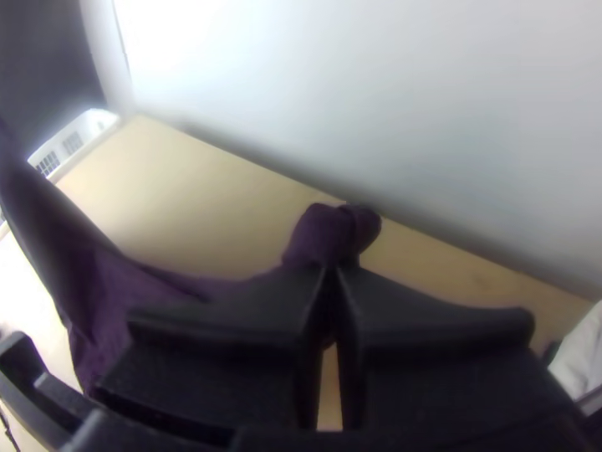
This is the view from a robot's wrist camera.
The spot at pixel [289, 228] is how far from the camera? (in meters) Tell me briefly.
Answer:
Seen from the camera, the spot at pixel [289, 228] lies at a depth of 0.425 m.
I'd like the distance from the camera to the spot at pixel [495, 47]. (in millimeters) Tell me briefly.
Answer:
The camera sees the spot at pixel [495, 47] at a depth of 243 mm.
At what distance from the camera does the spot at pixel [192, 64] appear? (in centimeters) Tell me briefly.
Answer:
The range from the camera to the spot at pixel [192, 64] is 60.1 cm.
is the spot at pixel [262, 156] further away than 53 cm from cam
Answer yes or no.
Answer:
yes
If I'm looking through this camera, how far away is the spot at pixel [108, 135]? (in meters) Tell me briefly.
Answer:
In this image, the depth of the spot at pixel [108, 135] is roughly 0.636 m.
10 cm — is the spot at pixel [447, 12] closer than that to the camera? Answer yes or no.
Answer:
no
